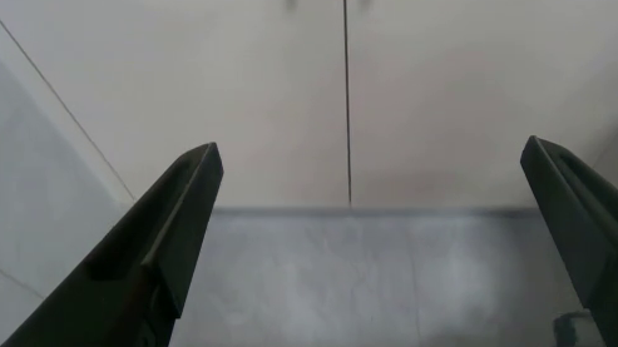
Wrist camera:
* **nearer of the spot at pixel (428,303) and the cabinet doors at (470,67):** The cabinet doors at (470,67)
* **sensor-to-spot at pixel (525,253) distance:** 771 mm
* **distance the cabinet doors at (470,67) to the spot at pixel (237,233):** 558 mm
